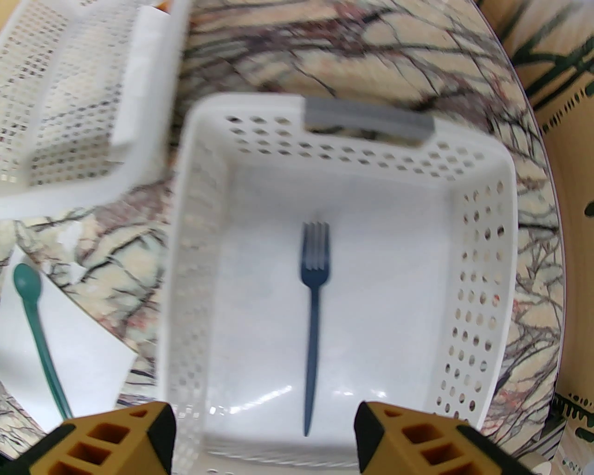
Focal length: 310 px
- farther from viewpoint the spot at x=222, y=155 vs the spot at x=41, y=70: The spot at x=41, y=70
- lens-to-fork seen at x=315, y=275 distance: 9.0 inches
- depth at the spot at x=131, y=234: 9.9 inches
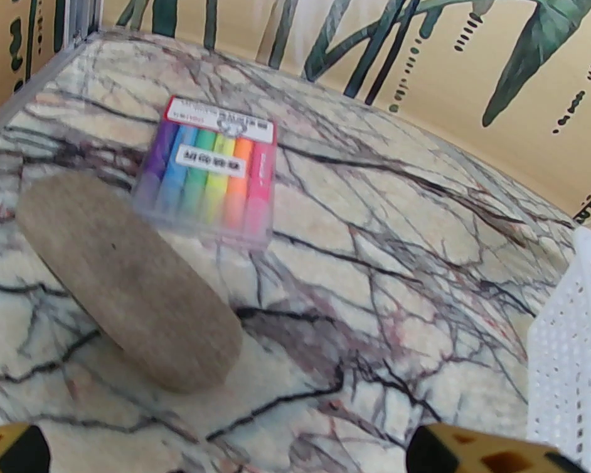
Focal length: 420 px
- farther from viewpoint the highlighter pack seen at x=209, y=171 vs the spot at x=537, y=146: The spot at x=537, y=146
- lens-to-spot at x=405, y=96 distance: 19.0 inches
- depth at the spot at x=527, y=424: 10.6 inches
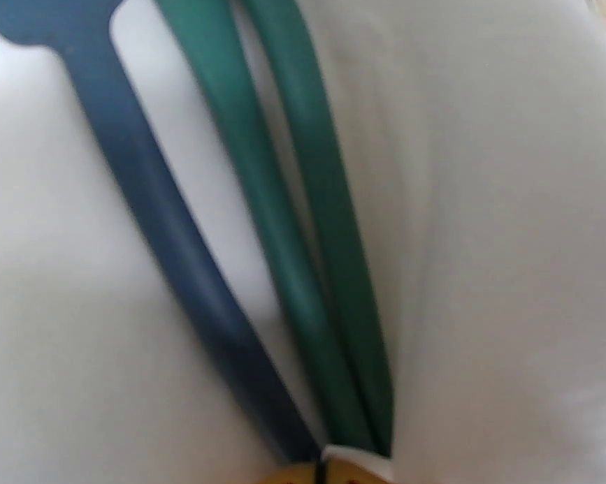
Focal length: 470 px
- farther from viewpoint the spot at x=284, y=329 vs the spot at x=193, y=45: The spot at x=284, y=329
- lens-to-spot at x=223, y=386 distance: 3.1 inches
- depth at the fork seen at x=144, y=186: 2.5 inches
